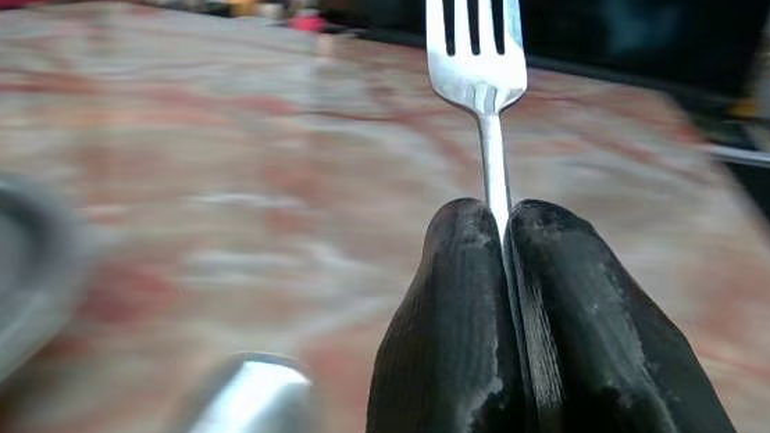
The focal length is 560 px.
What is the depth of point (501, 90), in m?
0.123
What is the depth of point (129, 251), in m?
0.276
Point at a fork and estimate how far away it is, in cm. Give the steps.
Pixel: (481, 82)
Edges: (433, 84), (525, 74)
Apparent size = √((525 − 433)² + (84 − 74)²) = 93 px
Physical size ≈ 2.1 cm
Distance from the camera = focal length × physical size / apparent size = 560 × 2.1 / 93 = 12.6 cm
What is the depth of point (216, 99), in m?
0.500
